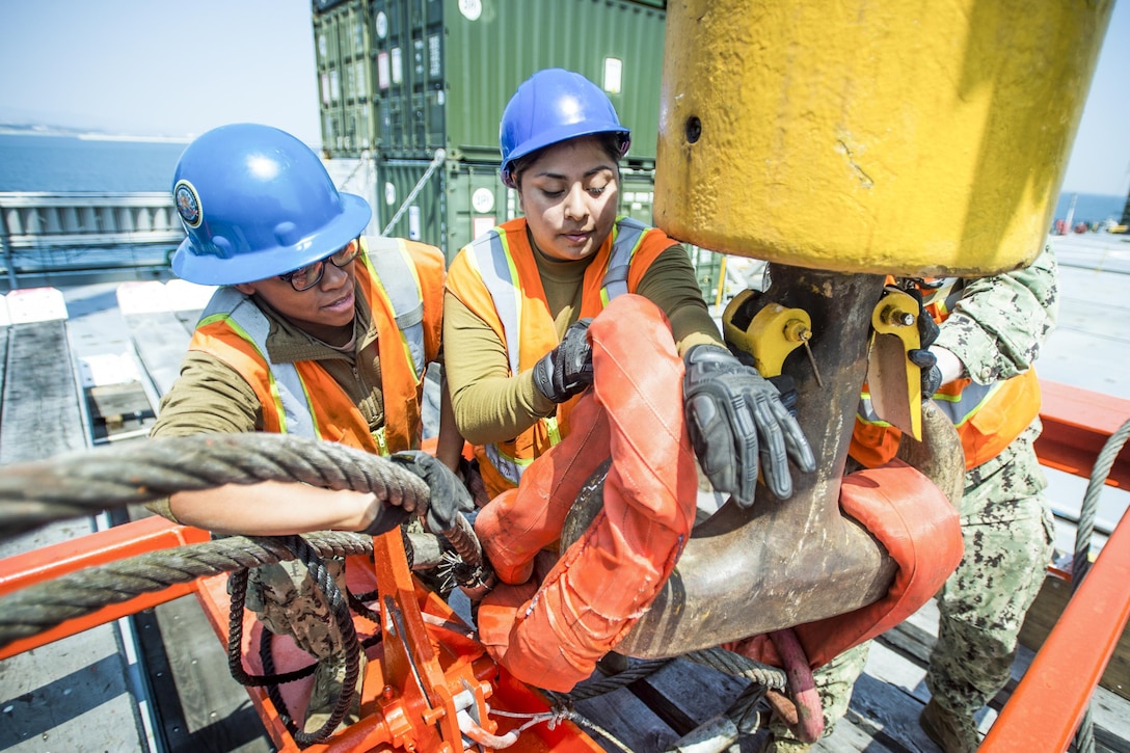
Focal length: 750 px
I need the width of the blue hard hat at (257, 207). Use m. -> roughly 0.26 metres
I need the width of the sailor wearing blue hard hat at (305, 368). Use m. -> roughly 0.47 metres
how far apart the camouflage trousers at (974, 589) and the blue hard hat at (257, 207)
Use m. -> roughly 1.60 metres
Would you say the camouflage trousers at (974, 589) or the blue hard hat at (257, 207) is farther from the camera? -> the camouflage trousers
